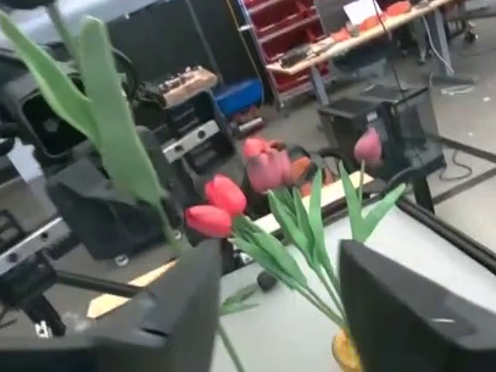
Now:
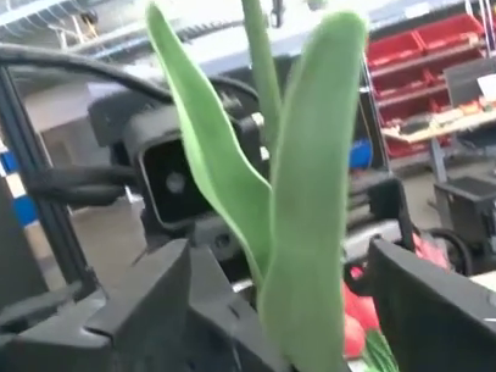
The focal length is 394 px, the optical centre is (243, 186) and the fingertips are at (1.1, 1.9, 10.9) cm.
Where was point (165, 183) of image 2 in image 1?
[43, 127]
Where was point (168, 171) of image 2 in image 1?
[44, 118]
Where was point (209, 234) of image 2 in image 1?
[83, 152]
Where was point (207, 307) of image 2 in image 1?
[94, 191]
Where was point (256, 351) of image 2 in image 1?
[121, 200]
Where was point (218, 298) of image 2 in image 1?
[98, 185]
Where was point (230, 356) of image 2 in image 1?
[111, 211]
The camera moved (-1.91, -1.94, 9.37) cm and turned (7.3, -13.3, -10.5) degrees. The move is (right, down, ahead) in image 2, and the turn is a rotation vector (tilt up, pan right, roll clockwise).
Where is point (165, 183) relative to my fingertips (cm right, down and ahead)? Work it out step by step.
Same point in image 1: (43, 127)
Lens distortion: small
With the camera's turn undone = (43, 127) rotated by (-7.3, 13.3, 10.5) degrees = (157, 156)
Disparity in y = 156 - 183 = -27 px
Pixels from centre = 156 - 186 = -30 px
Depth = (focal length * move down - pixels from centre * move ahead) / disparity = (394 * (-1.94) - (-30) * 9.37) / (-27) = (-764.36 - (-281.1)) / (-27) = -483.26 / (-27) = 17.9 cm
Right of the camera = (x - centre x) * depth / focal length = (165 - 243) * 17.9 / 394 = -3.5 cm
Down from the camera = (y - centre y) * depth / focal length = (183 - 186) * 17.9 / 394 = -0.1 cm
From the fingertips = (right, down, depth) - fingertips = (-3.5, -0.1, 17.9) - (1.1, 1.9, 10.9) = (-4.6, -2.0, 7.0) cm
Between the fingers? no
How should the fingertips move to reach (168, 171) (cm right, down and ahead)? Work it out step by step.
Same point in image 1: (44, 118)
Lens distortion: small
With the camera's turn undone = (44, 118) rotated by (-7.3, 13.3, 10.5) degrees = (160, 148)
Disparity in y = 148 - 171 = -23 px
Pixels from centre = 148 - 186 = -38 px
Depth = (focal length * move down - pixels from centre * move ahead) / disparity = (394 * (-1.94) - (-38) * 9.37) / (-23) = (-764.36 - (-356.06)) / (-23) = -408.3 / (-23) = 17.8 cm
Right of the camera = (x - centre x) * depth / focal length = (168 - 243) * 17.8 / 394 = -3.4 cm
Down from the camera = (y - centre y) * depth / focal length = (171 - 186) * 17.8 / 394 = -0.7 cm
From the fingertips = (right, down, depth) - fingertips = (-3.4, -0.7, 17.8) - (1.1, 1.9, 10.9) = (-4.5, -2.6, 6.9) cm
Between the fingers? no
